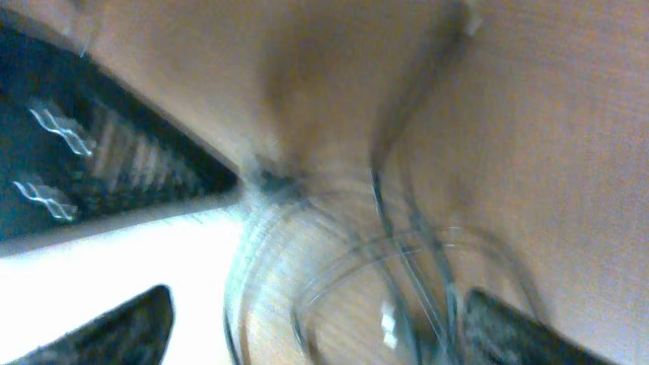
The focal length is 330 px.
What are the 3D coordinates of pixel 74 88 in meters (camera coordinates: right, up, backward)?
(-0.075, 0.028, -0.099)

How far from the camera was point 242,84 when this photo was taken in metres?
0.204

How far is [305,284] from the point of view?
18.1 centimetres

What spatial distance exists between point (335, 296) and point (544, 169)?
0.114m

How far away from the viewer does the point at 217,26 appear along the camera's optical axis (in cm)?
21.5

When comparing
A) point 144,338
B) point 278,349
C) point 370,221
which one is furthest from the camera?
point 278,349

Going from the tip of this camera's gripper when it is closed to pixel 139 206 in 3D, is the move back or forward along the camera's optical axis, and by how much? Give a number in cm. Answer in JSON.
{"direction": "forward", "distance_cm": 2.3}

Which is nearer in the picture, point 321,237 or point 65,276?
point 321,237

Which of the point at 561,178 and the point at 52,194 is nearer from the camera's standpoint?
the point at 52,194

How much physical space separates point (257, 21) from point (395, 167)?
0.411 ft

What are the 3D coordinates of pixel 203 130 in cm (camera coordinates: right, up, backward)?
(-7.8, 3.4, -21.8)

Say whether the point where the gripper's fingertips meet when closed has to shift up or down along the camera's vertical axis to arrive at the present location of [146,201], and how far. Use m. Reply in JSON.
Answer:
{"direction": "up", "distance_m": 0.028}

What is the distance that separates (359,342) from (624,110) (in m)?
0.151

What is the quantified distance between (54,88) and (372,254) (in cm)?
14.1

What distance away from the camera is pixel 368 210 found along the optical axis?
0.166m

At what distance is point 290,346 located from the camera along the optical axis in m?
0.185

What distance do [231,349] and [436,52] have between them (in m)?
0.204

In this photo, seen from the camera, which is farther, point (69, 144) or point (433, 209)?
point (433, 209)

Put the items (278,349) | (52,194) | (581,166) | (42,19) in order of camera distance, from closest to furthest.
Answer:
(52,194)
(581,166)
(278,349)
(42,19)

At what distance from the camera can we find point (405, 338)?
0.515ft

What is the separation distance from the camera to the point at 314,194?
180 millimetres

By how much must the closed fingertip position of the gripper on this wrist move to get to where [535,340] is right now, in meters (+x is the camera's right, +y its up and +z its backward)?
(0.042, 0.004, 0.031)

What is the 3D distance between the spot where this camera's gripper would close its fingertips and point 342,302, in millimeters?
83

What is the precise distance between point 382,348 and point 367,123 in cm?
11.2

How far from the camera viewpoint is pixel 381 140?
0.164 meters

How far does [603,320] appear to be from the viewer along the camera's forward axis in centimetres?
12.4

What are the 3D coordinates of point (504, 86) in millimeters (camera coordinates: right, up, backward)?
(79, 41, -141)
